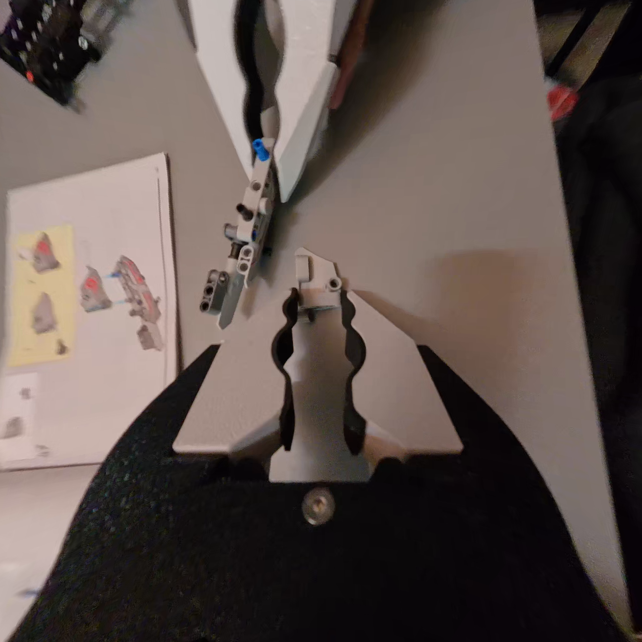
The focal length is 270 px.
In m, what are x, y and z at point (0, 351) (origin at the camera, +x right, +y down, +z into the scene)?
(-0.219, 0.021, 0.184)

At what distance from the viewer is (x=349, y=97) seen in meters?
0.167

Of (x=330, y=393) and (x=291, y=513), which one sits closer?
(x=291, y=513)

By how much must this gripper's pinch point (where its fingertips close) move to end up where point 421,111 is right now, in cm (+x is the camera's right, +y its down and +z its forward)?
(5.9, -10.9, 0.6)

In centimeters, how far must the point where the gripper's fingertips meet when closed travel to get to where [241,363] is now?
7.6

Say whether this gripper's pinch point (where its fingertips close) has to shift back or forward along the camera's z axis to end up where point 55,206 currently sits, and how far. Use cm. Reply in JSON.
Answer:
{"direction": "forward", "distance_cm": 3.8}

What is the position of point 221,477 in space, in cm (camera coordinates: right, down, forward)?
(-2.2, 3.5, 6.1)

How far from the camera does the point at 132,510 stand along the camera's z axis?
0.053m

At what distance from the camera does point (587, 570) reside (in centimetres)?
12.7

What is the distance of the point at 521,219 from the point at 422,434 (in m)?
0.141

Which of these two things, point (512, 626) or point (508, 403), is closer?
point (512, 626)

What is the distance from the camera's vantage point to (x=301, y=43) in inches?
4.29

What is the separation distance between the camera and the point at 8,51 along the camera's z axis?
0.188 m

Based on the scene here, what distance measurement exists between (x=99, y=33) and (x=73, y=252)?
16.8 cm

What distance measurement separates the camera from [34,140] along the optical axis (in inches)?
7.88

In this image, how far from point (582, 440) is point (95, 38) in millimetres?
405

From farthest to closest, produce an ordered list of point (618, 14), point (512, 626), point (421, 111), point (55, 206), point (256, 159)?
1. point (618, 14)
2. point (55, 206)
3. point (421, 111)
4. point (256, 159)
5. point (512, 626)

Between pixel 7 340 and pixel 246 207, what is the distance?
19.9 cm

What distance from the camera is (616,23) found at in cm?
81.1

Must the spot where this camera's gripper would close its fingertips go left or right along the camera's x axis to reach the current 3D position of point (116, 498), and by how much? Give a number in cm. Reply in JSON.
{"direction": "left", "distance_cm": 4.1}

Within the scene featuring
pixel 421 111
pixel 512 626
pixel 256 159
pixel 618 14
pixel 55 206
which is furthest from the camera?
pixel 618 14

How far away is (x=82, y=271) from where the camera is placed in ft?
0.596

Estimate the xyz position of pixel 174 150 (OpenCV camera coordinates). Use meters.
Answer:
(-0.099, -0.115, 0.182)

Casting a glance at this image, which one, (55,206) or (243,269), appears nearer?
(243,269)

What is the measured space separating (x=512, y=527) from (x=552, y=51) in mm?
1409

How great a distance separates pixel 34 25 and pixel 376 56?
0.243 metres

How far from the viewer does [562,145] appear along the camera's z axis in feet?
0.646
